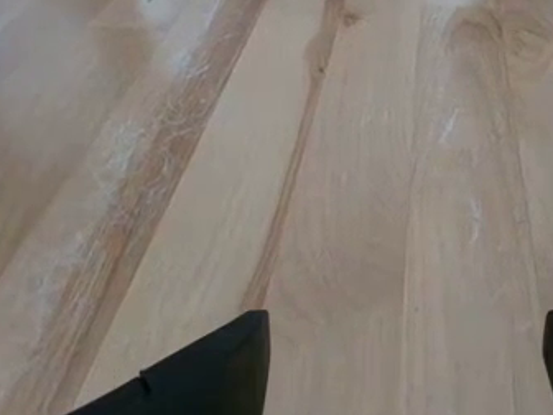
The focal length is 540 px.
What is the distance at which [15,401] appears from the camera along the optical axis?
164mm

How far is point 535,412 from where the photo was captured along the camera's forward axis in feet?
0.465

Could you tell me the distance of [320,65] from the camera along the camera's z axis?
0.283 meters

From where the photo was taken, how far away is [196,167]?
0.760 feet

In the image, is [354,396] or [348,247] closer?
[354,396]

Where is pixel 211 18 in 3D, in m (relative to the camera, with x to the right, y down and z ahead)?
(-0.036, -0.110, 0.325)

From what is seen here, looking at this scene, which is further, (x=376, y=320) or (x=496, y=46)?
(x=496, y=46)

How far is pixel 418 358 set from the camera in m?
0.158

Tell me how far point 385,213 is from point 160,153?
4.03 inches

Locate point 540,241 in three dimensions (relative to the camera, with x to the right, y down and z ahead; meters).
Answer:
(0.099, 0.012, 0.186)

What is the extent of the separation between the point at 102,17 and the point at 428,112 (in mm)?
205

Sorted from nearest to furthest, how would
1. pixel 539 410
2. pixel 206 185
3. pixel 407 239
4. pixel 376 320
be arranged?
pixel 539 410 → pixel 376 320 → pixel 407 239 → pixel 206 185

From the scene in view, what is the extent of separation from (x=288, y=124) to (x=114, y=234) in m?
0.091

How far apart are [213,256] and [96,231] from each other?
0.155 ft

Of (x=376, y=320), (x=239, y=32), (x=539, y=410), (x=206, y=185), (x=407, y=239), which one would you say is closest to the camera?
(x=539, y=410)

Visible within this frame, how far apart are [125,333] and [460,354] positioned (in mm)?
107

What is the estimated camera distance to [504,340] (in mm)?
160

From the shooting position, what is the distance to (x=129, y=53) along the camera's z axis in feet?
0.994

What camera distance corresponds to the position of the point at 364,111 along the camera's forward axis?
25.1 centimetres

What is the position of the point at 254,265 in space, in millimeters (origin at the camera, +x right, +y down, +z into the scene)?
(-7, 21, 191)

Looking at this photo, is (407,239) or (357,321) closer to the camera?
(357,321)

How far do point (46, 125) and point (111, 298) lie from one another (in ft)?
0.367

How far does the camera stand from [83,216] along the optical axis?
217mm
